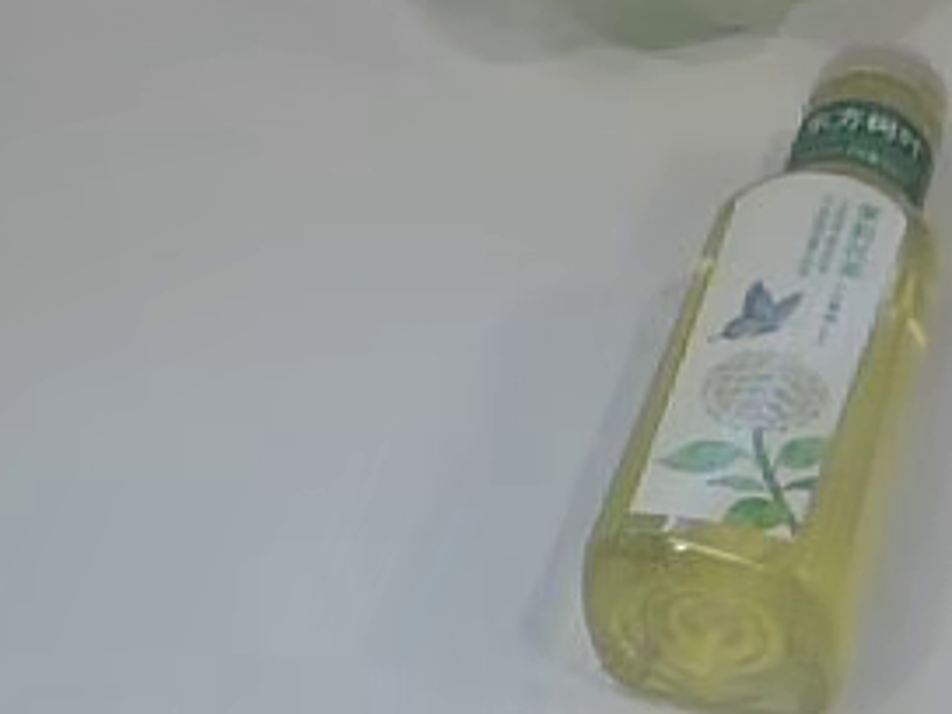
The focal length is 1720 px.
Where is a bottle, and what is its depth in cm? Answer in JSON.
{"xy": [726, 565], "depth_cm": 36.8}
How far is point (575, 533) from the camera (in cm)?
44.6
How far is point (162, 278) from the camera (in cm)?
50.3
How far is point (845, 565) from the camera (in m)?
0.382
